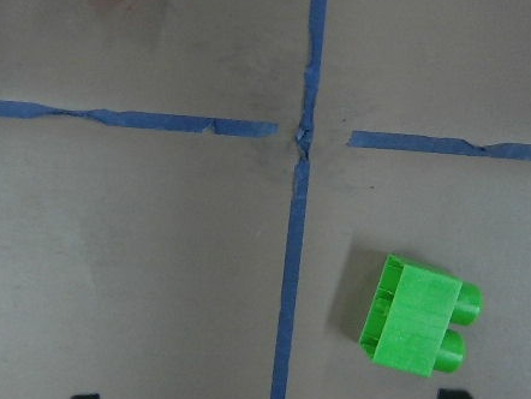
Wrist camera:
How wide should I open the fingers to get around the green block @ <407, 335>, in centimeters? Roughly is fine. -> around 5 cm
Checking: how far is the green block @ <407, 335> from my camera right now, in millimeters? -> around 332 mm
